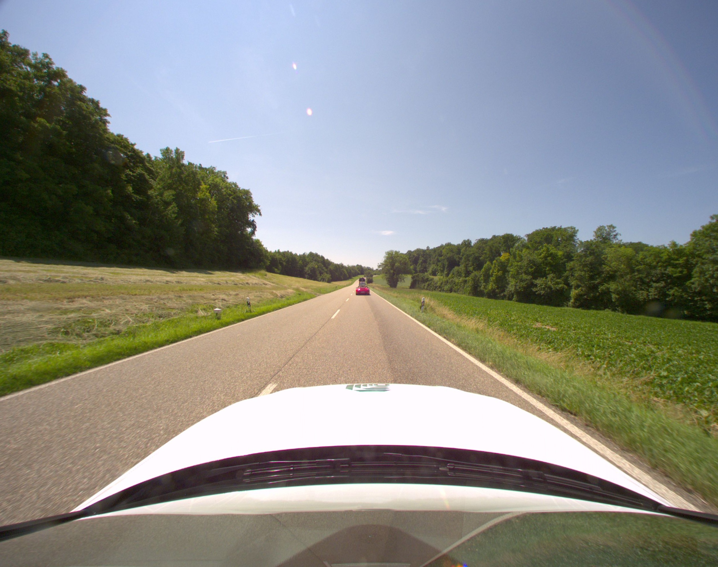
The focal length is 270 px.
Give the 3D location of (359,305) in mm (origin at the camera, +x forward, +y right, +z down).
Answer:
(18980, -334, 1634)

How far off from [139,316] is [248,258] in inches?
2570

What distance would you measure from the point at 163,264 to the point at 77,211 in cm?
1391

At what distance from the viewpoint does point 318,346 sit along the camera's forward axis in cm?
664

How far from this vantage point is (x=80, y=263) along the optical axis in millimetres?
23024

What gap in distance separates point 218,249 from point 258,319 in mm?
56121

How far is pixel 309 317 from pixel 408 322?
15.4ft

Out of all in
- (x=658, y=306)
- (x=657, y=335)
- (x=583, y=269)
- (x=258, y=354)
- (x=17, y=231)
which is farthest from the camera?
(x=583, y=269)

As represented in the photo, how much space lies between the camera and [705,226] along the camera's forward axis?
1732 inches

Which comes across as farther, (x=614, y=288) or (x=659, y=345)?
(x=614, y=288)

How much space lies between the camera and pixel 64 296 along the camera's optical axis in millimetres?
9482

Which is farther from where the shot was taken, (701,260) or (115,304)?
(701,260)

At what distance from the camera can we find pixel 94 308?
9.31 metres

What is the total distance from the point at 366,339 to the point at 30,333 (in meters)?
8.57

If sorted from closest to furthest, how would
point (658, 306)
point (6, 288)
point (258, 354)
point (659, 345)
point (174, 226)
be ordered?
1. point (258, 354)
2. point (6, 288)
3. point (659, 345)
4. point (174, 226)
5. point (658, 306)

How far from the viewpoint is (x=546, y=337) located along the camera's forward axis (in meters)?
15.8

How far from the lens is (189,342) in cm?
741

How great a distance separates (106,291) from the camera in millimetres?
11510

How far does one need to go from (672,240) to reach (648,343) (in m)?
45.9

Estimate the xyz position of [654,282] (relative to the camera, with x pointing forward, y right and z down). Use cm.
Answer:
(4868, 5268, 12)

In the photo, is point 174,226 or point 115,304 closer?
point 115,304

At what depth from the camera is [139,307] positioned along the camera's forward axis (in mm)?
10880

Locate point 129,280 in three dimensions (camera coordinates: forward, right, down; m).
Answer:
(17.75, -15.52, -0.12)
